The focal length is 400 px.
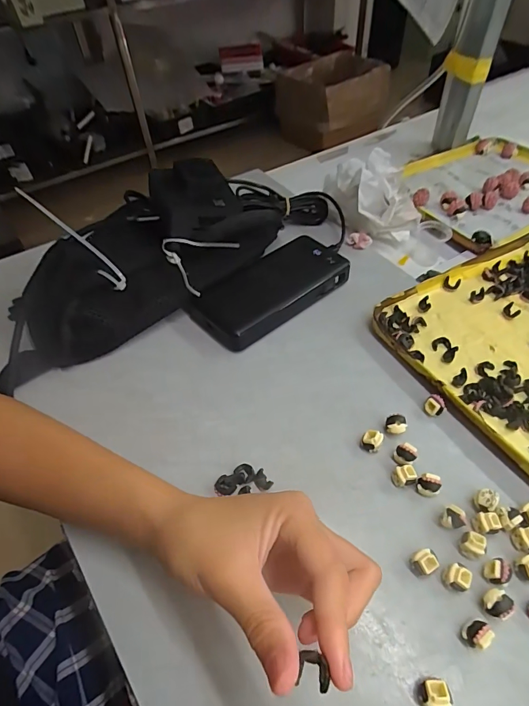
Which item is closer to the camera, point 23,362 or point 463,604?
point 463,604

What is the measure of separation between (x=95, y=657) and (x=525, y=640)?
40.3 cm

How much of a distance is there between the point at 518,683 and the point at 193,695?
0.189 metres

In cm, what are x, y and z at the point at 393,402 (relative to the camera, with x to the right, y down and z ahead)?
(11.0, 4.6, 32.8)

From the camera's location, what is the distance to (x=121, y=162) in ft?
7.470

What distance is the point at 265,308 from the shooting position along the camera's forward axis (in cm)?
38.4

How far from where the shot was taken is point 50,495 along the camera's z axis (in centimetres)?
24.1

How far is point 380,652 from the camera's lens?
20.7 centimetres

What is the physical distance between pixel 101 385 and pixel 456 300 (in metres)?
0.355

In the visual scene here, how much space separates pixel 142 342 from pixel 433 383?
0.887ft

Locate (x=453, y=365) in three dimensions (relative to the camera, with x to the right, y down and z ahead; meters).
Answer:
(0.171, 0.015, 0.350)

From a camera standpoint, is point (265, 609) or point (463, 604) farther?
point (463, 604)

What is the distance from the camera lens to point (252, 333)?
376 mm

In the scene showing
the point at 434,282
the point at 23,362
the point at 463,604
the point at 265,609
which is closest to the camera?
the point at 265,609

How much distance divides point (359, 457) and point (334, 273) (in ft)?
0.655

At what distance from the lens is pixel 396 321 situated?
0.384 m

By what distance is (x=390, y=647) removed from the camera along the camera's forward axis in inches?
8.22

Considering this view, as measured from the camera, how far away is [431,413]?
0.316m

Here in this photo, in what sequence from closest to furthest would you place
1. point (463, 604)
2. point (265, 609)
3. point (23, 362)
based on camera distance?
point (265, 609) < point (463, 604) < point (23, 362)

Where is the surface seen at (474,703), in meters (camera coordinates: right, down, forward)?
(0.119, 0.199, 0.186)

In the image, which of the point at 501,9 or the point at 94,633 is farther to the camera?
the point at 501,9

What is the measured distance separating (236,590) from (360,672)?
4.58 inches

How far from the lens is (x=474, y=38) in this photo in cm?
54.9
